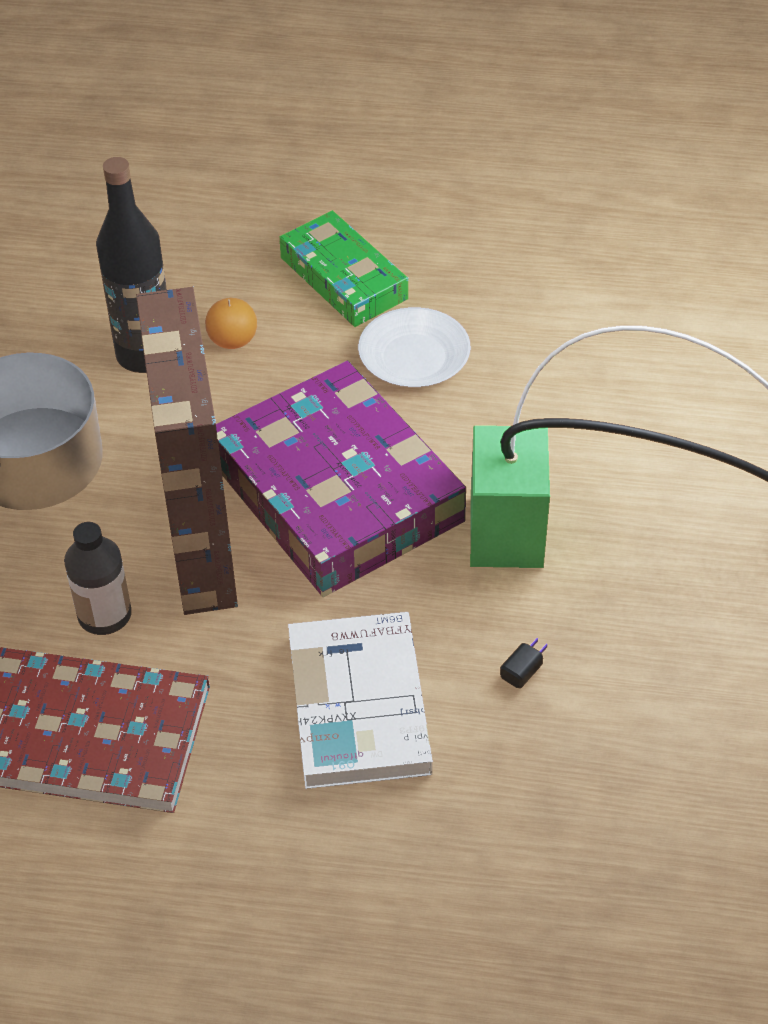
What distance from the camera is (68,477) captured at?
83.29 inches

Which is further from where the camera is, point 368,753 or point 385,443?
point 385,443

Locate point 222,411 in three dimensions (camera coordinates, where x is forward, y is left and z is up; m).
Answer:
(2.231, 0.200, 0.124)

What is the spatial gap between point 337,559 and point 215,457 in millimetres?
234

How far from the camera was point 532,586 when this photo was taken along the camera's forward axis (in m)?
2.051

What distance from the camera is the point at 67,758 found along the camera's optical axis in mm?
1884

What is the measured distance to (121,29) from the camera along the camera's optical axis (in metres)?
2.746

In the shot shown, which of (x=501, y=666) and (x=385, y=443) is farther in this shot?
(x=385, y=443)

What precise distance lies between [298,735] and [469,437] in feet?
1.544

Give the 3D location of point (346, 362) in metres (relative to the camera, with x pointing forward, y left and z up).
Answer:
(2.194, 0.046, 0.182)

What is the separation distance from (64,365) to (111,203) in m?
0.205

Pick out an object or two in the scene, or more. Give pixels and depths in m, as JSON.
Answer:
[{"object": "box", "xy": [338, 477], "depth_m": 2.075}, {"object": "book", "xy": [97, 728], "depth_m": 1.907}]

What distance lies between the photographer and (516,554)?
2047 millimetres

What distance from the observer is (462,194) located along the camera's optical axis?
249.0 cm

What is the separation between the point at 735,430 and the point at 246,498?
602mm

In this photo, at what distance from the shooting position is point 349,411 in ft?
7.026

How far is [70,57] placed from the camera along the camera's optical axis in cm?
270.2

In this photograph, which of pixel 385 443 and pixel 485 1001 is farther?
pixel 385 443
